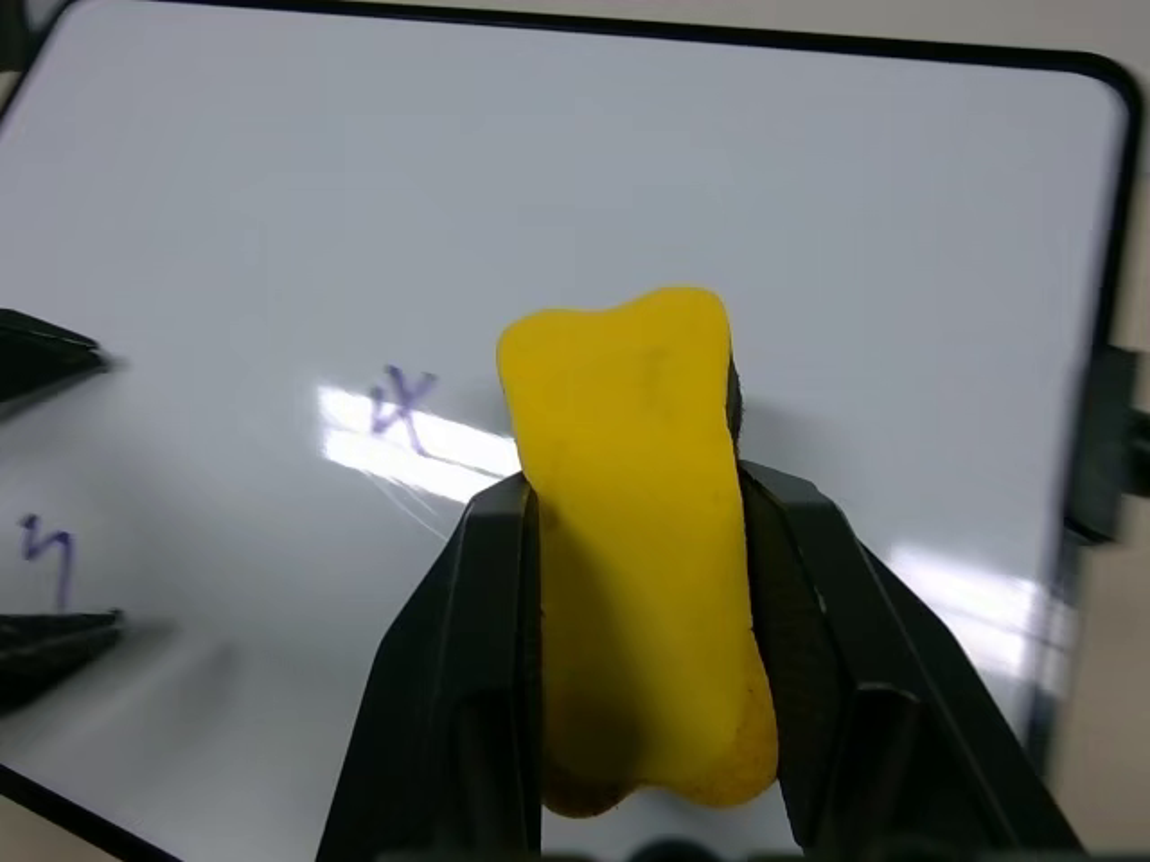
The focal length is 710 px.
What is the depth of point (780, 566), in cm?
7.9
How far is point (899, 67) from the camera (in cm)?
14.7
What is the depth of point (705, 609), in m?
0.09
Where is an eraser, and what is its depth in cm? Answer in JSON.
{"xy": [638, 537], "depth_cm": 8.8}
